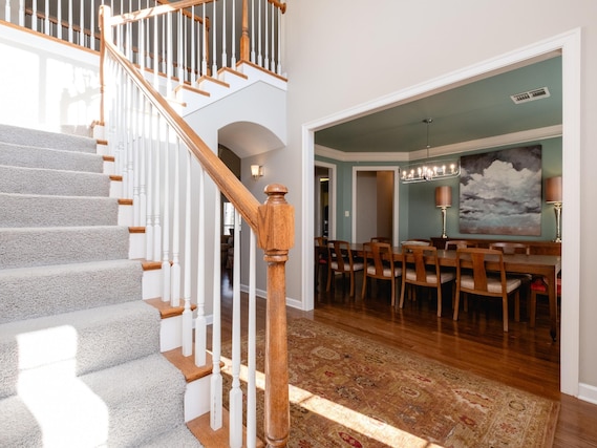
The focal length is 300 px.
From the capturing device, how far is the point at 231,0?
4814mm

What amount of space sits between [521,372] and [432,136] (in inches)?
180

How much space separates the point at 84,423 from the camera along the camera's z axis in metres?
0.95

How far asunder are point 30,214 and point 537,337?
13.7 ft

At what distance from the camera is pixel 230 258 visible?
6.35 m

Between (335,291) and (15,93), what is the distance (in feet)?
15.1

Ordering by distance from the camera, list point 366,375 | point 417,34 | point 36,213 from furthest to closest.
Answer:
1. point 417,34
2. point 366,375
3. point 36,213

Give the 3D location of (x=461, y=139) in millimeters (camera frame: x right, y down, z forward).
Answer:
(3125, -1642, 5914)

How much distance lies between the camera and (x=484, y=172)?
18.9 feet

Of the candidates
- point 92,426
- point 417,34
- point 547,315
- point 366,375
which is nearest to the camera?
point 92,426

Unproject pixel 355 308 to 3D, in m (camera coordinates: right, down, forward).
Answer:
(0.72, 1.09, 3.86)

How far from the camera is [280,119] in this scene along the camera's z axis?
13.1ft

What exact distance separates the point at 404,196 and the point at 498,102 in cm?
304

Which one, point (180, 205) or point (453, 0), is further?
point (180, 205)

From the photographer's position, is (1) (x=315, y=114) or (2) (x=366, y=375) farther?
(1) (x=315, y=114)

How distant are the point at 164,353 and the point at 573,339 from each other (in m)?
2.50

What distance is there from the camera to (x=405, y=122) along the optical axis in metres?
5.04

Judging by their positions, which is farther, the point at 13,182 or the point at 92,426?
the point at 13,182

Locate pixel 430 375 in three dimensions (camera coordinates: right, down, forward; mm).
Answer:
(964, 1109, 2235)

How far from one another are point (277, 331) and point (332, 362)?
1.75 metres

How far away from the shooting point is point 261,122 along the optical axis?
377 cm

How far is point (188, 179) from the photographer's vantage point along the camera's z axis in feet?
4.29

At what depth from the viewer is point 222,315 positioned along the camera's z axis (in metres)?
3.56
